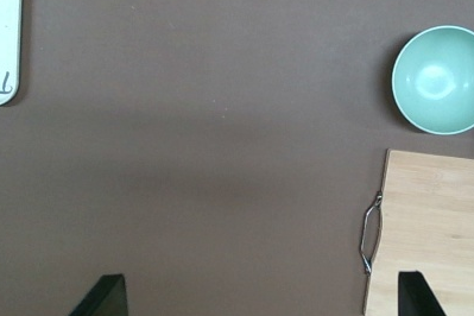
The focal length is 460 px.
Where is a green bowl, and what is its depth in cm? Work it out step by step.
Pixel: (446, 77)
Endpoints: (446, 26), (446, 133)
Size in the image = 133 - 26 = 107 px
Actual size: about 13.3 cm
Distance from the camera = focal length * actual size / size in the image = 460 * 13.3 / 107 = 57.2 cm
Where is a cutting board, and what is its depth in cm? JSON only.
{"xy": [455, 226], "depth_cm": 61.9}
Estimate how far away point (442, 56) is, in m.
0.594
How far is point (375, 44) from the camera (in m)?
0.609
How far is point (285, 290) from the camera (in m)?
0.638
